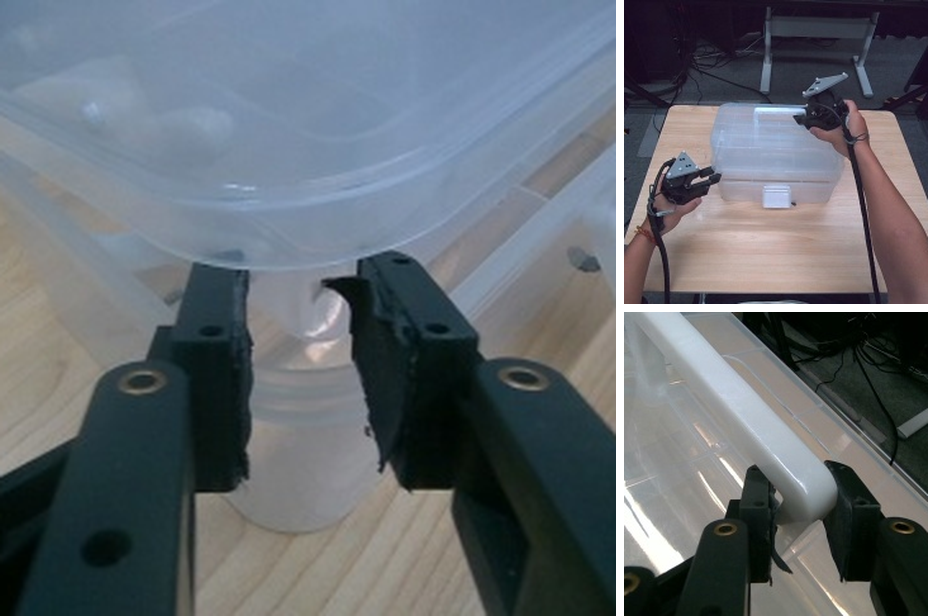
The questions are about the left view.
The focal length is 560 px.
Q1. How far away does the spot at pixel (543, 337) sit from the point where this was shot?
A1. 25.5cm or so.

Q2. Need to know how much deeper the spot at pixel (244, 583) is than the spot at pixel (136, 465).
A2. 12.2cm, approximately.

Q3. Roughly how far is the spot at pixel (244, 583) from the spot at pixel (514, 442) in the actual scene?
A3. Somewhere around 14.6cm.

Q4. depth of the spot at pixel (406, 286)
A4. 9.7cm.

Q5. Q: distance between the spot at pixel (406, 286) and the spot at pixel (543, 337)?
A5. Roughly 18.1cm in a straight line.

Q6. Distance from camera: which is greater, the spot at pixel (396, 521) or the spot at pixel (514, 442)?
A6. The spot at pixel (396, 521) is farther.

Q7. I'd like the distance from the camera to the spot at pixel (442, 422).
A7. 8.5cm.

